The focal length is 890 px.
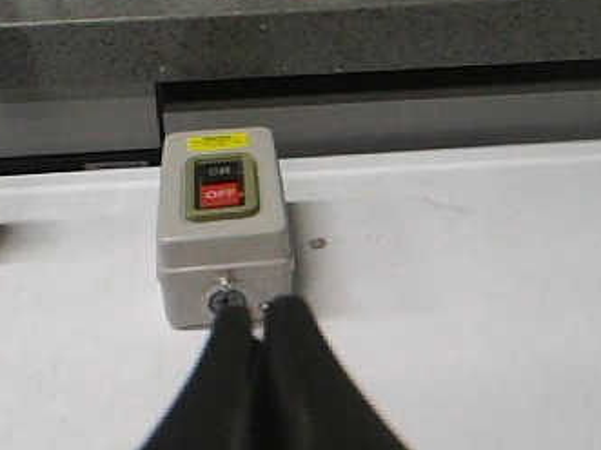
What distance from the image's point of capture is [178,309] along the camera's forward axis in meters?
0.396

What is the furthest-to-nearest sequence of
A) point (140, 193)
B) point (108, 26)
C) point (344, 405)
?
point (140, 193), point (108, 26), point (344, 405)

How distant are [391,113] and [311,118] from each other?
0.157 feet

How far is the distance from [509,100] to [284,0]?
0.148m

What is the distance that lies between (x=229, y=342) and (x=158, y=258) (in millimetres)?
287

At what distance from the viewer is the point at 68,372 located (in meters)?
0.383

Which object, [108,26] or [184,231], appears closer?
[184,231]

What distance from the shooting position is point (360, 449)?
0.265ft

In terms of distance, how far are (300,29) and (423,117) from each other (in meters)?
0.100

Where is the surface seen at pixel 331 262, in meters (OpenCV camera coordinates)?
(0.015, 0.018, 0.445)

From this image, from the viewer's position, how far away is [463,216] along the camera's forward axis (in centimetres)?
47.7

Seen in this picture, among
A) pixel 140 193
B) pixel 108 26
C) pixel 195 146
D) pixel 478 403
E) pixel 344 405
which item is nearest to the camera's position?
pixel 344 405

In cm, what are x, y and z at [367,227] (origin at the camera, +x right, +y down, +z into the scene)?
(3.5, 0.1, 46.9)

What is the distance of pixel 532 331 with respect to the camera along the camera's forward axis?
39.9cm

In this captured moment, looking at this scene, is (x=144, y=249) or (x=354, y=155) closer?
(x=144, y=249)

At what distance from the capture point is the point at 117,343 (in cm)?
39.8

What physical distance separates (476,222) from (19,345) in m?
0.234

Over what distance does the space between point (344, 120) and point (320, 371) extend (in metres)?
0.445

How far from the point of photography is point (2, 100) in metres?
0.504

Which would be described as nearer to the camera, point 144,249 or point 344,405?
point 344,405

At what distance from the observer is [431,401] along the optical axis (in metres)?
0.365

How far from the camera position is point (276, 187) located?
16.18 inches

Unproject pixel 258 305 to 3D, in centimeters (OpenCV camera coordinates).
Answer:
(-1.8, 3.5, 39.9)
